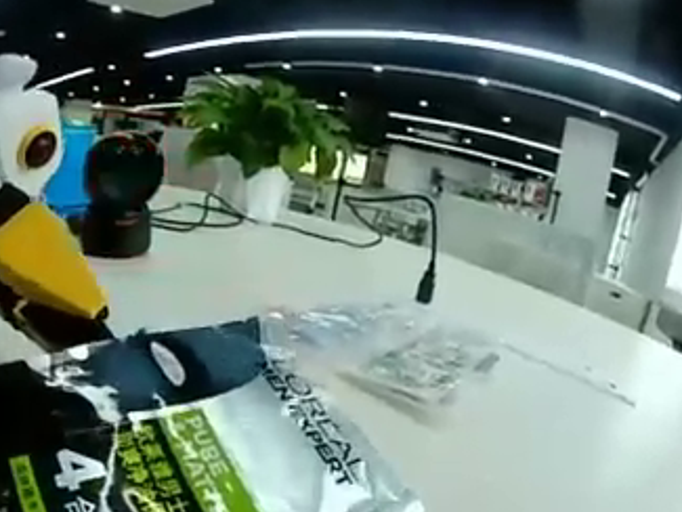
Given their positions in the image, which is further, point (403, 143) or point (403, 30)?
point (403, 143)

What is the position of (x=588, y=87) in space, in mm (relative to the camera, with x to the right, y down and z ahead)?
(2618, -1949, 3979)

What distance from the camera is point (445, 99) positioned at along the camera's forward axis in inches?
207.54

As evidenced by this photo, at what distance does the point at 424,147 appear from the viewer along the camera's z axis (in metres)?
5.441

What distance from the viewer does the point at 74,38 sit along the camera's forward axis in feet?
15.280

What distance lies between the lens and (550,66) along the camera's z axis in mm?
3901

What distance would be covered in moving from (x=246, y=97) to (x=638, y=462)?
0.854 metres

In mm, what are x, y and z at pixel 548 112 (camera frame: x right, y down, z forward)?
(2526, -1882, 4851)

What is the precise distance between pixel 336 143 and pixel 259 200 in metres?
0.202

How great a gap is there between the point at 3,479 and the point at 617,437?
1.195 feet

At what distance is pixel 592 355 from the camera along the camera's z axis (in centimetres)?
47.3

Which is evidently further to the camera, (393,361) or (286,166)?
(286,166)

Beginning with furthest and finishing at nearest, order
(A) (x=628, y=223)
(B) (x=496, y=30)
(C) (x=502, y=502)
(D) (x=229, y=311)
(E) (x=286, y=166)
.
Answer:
(A) (x=628, y=223)
(B) (x=496, y=30)
(E) (x=286, y=166)
(D) (x=229, y=311)
(C) (x=502, y=502)

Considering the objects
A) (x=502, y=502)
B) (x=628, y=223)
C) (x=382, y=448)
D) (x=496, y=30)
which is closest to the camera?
(x=502, y=502)

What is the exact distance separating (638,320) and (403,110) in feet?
13.078

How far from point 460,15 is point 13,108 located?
4087mm

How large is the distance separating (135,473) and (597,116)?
5.583 metres

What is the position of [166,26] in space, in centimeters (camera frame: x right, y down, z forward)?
(-187.2, -283.5, 445.8)

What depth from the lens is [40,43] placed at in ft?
15.062

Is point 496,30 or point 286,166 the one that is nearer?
point 286,166

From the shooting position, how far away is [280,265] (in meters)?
0.534

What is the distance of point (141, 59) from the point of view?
528.9 cm

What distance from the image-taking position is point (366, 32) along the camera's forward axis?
420.7cm
